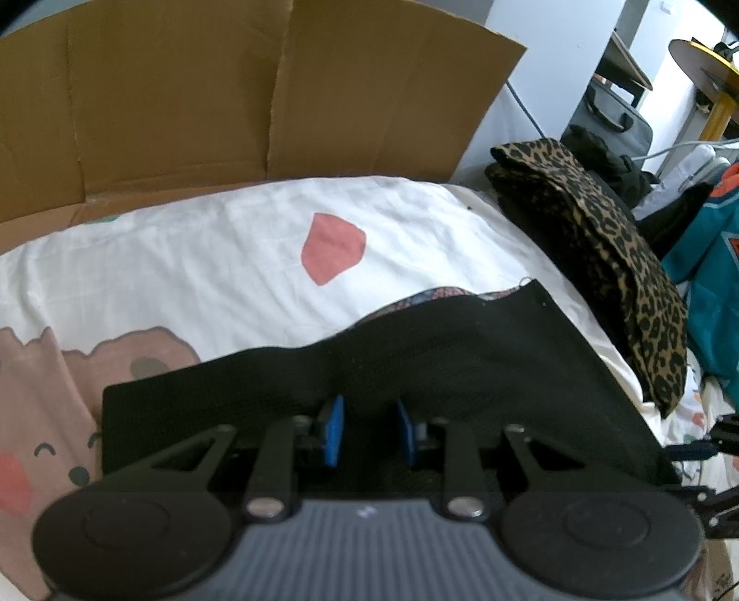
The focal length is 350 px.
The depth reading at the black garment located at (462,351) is seven inches.
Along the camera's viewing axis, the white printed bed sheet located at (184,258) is eight inches out.
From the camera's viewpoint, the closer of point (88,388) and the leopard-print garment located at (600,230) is point (88,388).
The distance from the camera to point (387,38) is eight inches.
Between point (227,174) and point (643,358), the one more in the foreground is point (643,358).
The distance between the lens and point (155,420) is five inches.
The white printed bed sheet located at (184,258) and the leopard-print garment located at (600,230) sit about fourteen inches from each other.
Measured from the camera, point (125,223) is nine inches away.
